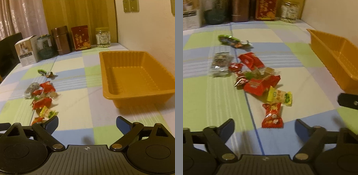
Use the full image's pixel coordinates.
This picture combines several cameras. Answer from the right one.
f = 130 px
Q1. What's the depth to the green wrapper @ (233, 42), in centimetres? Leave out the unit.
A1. 34.6

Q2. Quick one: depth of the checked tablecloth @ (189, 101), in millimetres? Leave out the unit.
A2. 202

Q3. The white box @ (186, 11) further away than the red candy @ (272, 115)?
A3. yes

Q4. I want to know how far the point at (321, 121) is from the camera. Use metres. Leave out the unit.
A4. 0.216

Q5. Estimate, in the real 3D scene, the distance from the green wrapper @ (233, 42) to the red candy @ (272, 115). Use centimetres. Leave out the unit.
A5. 26.2

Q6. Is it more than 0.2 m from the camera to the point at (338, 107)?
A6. yes

